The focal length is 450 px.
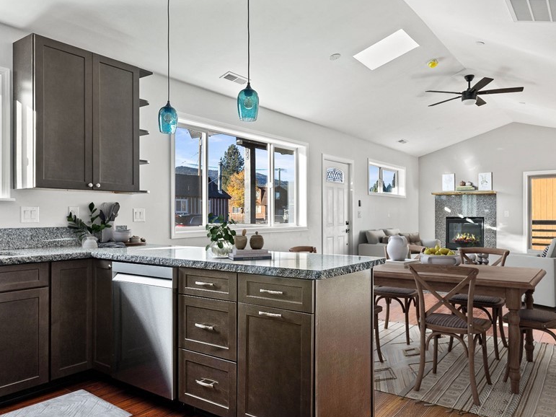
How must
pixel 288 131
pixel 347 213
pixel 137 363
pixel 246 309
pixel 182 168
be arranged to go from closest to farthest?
pixel 246 309
pixel 137 363
pixel 182 168
pixel 288 131
pixel 347 213

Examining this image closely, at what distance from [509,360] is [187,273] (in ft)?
7.04

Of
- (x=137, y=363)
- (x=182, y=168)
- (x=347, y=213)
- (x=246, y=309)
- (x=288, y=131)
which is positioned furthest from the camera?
(x=347, y=213)

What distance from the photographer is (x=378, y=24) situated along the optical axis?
4.53 metres

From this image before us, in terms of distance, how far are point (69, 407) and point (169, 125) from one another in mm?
1948

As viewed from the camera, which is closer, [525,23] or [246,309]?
[246,309]

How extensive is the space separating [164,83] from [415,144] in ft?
21.9

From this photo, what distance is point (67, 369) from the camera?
309 cm

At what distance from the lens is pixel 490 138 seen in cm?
1010

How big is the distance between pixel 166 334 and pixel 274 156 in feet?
14.0

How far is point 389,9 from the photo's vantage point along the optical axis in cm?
433

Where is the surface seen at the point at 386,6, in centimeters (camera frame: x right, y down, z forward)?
(105, -194, 426)

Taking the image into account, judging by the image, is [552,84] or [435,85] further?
[435,85]

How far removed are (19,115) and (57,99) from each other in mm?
310

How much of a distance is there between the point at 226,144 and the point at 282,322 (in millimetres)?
3940

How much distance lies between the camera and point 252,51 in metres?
4.63

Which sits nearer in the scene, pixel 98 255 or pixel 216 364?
pixel 216 364

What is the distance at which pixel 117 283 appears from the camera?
2979 mm

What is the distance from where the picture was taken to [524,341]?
3889mm

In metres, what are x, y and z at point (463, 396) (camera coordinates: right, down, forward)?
(1.18, 1.20, 2.82)

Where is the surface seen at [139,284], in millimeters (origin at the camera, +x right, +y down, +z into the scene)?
(-868, 478, 2840)

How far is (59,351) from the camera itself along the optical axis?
120 inches

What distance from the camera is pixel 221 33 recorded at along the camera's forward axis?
411 cm
